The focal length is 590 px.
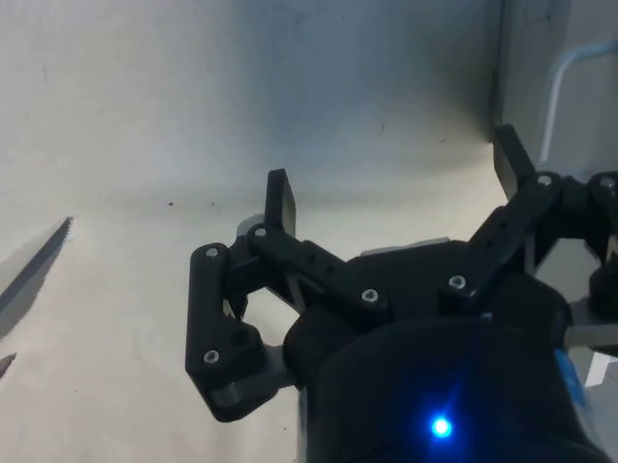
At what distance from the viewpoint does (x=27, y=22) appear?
13.41 inches

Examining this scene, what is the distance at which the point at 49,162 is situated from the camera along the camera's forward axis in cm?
38.7

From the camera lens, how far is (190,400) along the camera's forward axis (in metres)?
0.566

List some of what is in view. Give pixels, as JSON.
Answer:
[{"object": "handle", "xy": [554, 104]}]

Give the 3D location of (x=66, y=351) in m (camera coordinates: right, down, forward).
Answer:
(-0.193, 0.087, 0.467)

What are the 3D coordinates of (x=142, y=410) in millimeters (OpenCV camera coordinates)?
(-154, 154, 541)

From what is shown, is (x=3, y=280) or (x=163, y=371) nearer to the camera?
(x=3, y=280)

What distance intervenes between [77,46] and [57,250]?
0.143 metres

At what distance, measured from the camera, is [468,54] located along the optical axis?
1.712ft

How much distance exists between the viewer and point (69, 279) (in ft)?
1.432

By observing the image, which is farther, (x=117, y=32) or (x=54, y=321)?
(x=54, y=321)

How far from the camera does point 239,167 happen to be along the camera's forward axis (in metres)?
0.461

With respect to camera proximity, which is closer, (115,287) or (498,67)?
(115,287)

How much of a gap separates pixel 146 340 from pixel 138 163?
16.3 centimetres

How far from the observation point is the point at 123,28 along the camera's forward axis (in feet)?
1.207

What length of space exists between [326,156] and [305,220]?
0.200 feet

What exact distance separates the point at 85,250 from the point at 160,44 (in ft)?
0.516

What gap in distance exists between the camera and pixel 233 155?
0.452m
